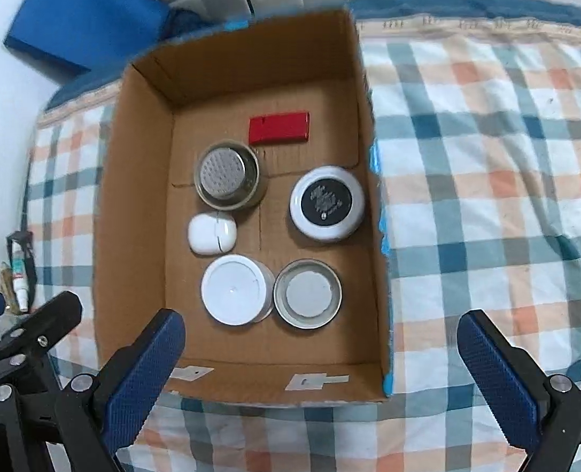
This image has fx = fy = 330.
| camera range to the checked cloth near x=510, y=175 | 30.2 centimeters. |
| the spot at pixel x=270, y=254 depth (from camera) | 35.3 centimeters. |
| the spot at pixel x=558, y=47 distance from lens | 28.2 centimeters. |
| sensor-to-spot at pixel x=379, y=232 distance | 22.5 centimeters. |
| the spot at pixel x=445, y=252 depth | 31.2 centimeters. |
